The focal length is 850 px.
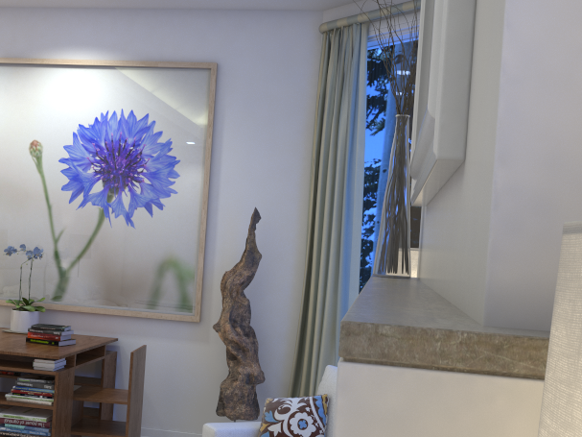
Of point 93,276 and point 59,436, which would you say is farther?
point 93,276

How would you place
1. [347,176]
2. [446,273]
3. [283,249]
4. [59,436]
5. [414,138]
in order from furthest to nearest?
[283,249] > [347,176] > [59,436] > [414,138] > [446,273]

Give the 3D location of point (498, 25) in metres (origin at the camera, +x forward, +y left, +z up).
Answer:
(0.68, -0.16, 0.15)

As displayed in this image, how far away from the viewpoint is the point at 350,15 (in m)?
4.60

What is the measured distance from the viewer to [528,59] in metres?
0.64

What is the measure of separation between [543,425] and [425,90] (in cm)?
125

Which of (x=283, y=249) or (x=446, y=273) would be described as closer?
(x=446, y=273)

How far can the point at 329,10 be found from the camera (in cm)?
473

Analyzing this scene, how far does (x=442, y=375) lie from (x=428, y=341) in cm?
2

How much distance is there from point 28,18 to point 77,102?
0.59 m

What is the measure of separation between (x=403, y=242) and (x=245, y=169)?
302 centimetres

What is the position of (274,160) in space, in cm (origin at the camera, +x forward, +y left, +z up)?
(476, 9, 32)

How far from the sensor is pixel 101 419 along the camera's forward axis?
180 inches

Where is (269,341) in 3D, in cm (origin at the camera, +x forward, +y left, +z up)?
(472, 12, -68)

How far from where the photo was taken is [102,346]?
458cm

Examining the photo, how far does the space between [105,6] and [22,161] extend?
1.03m

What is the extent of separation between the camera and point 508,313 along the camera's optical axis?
64 cm

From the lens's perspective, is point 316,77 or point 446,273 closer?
point 446,273

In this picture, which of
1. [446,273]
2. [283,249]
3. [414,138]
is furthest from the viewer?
[283,249]

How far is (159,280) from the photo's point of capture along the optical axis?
15.7 ft

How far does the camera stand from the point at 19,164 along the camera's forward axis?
492 centimetres

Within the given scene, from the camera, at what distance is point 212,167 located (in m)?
4.80

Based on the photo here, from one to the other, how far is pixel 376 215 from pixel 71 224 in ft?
5.80
